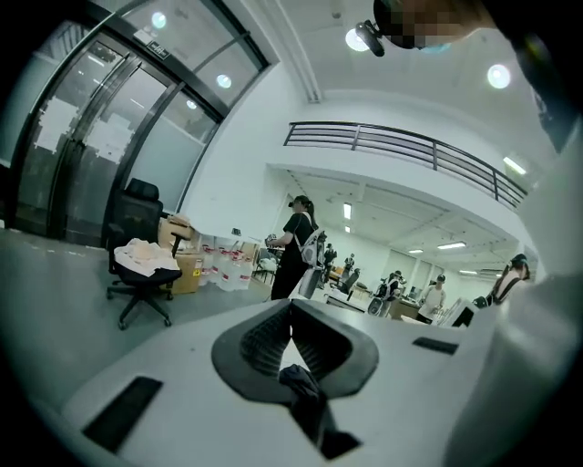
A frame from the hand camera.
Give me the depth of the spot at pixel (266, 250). 355 cm
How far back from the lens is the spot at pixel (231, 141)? 188 cm
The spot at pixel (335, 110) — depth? 249 cm
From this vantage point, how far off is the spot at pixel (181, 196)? 177 cm
